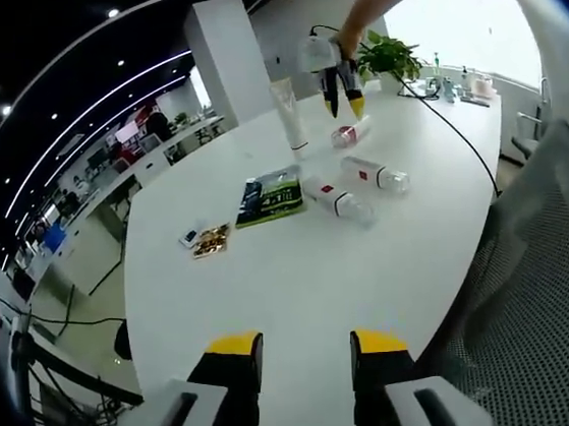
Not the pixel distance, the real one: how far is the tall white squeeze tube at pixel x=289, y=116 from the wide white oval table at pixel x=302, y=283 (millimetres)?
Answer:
around 327 millimetres
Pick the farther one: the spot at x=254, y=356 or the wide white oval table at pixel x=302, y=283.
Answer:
the wide white oval table at pixel x=302, y=283
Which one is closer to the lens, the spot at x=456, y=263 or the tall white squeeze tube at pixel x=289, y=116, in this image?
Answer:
the spot at x=456, y=263
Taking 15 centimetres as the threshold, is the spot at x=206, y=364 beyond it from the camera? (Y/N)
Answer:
N
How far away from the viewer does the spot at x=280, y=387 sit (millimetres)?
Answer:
around 140 millimetres
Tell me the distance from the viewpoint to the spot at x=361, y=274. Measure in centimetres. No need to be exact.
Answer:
around 21 centimetres
